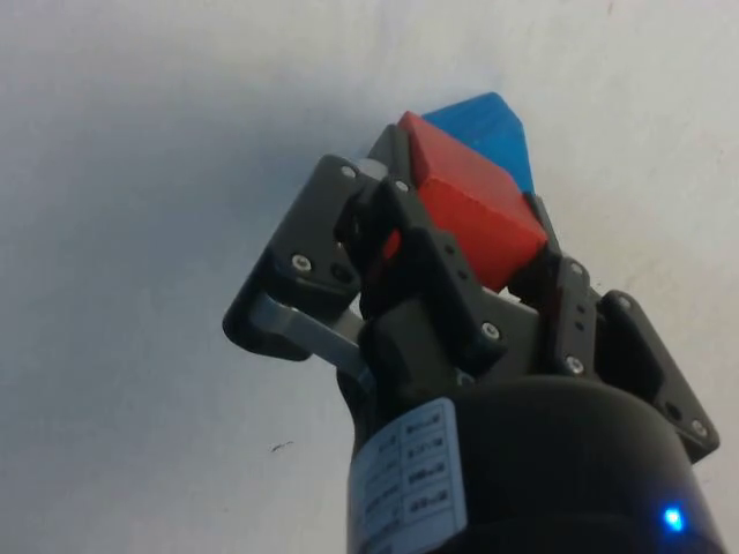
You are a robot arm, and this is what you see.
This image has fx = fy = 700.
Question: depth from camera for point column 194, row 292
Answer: about 15.2 in

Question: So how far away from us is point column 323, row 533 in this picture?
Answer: about 19.7 in

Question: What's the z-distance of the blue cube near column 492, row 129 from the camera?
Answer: about 12.0 in

